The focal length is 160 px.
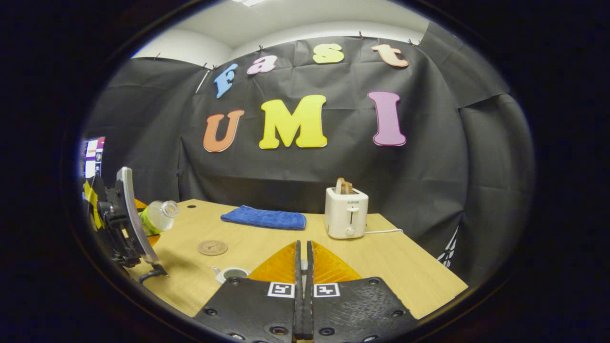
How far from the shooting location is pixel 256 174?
2.489ft

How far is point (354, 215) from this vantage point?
0.446 metres

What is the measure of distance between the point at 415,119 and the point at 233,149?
3.210ft

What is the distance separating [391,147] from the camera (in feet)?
1.937

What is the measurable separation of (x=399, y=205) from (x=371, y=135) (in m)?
0.398

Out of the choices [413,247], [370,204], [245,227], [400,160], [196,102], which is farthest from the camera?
[196,102]

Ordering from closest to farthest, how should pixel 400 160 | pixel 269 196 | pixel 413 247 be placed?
pixel 413 247, pixel 400 160, pixel 269 196

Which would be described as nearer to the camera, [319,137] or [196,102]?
[319,137]

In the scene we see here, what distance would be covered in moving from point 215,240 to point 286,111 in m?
0.738

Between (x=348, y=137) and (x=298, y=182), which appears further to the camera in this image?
(x=298, y=182)

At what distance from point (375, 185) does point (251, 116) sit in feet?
2.590

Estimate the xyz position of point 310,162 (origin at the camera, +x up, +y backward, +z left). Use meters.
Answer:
(0.069, -0.708, -0.013)

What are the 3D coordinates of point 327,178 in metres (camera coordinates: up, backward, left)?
(-0.019, -0.689, -0.093)

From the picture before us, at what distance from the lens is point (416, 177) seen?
57.0 centimetres

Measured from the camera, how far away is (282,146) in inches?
29.20

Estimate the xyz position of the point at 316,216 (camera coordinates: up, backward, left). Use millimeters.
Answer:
(-225, -694, -42)

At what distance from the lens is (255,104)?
77.8 centimetres

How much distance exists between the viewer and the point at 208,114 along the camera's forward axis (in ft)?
2.793

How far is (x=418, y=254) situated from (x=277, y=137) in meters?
0.820

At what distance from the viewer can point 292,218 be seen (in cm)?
62.3

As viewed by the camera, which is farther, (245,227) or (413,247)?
(245,227)

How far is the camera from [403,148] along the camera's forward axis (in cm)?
57.3

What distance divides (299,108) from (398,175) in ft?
1.999
